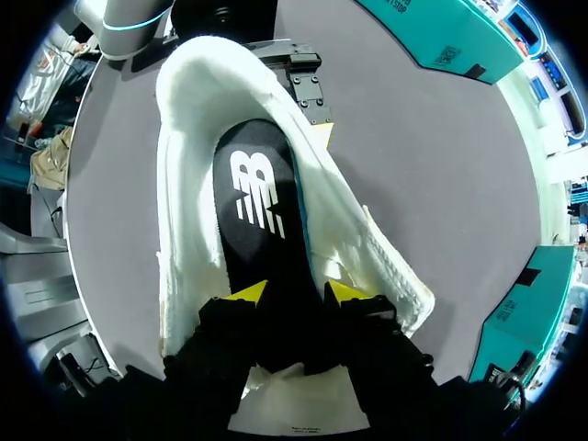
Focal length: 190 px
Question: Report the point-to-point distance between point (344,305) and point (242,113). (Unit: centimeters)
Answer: Approx. 11.8 cm.

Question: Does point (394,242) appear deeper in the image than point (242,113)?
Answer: Yes.

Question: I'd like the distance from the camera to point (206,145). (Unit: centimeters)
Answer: Approx. 10.8 cm.

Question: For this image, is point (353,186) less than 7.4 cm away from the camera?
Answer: No.

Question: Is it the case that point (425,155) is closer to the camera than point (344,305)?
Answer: No.

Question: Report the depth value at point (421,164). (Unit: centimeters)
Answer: Approx. 16.8 cm.

